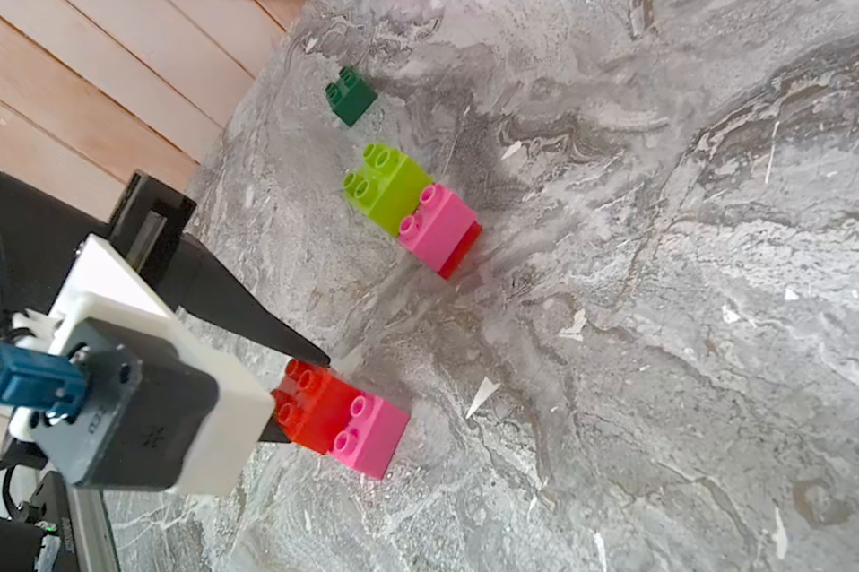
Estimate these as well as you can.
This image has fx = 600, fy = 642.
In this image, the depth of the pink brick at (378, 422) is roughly 28 cm.
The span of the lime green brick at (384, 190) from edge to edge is 3 cm.
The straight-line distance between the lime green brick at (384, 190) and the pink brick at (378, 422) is 10 cm.
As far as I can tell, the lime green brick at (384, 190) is 28 cm from the camera.
